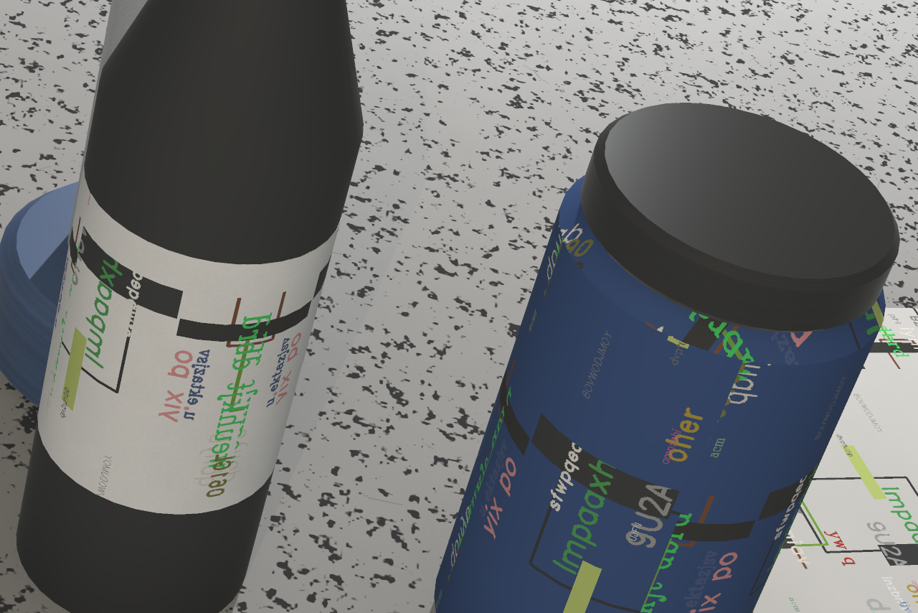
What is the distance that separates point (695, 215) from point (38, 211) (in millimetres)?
216

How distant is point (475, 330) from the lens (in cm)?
70.2

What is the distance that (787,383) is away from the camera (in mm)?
504

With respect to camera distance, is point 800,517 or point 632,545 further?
point 800,517

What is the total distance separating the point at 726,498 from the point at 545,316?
59mm

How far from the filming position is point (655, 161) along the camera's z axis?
0.517 metres

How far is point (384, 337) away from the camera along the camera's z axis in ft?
2.255

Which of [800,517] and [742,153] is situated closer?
[742,153]

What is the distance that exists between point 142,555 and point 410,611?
0.081 m

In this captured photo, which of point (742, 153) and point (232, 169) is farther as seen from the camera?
point (742, 153)

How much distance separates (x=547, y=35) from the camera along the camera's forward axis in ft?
2.848

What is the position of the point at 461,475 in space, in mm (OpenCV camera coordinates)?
(1, 48, 644)

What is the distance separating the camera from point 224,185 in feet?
1.596

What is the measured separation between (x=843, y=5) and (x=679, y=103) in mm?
435

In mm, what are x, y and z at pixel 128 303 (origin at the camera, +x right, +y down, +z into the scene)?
(-74, -1, 509)

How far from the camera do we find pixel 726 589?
0.545m

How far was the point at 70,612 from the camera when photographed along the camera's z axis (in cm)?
56.3
